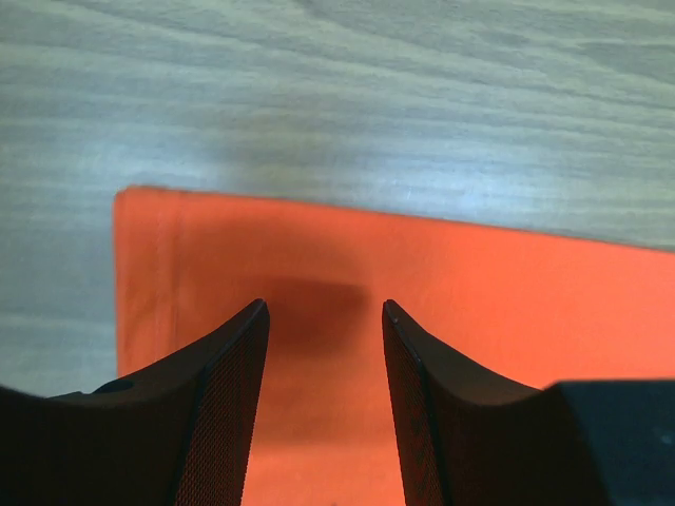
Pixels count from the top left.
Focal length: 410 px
Should the hand be moved left or right to match up with the orange cloth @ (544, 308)? -> right
Report the distance the orange cloth lies ahead of the fingertips along the gripper's heading. Use cm. -> 1.5
